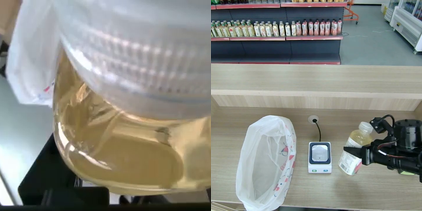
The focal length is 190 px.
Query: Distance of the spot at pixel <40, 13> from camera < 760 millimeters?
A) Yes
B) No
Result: A
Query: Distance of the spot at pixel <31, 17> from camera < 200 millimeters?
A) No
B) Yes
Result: A
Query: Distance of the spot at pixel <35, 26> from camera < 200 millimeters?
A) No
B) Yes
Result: A
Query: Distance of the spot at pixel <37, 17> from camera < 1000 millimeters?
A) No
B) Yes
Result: B
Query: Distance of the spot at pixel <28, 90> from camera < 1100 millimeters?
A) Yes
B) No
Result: A
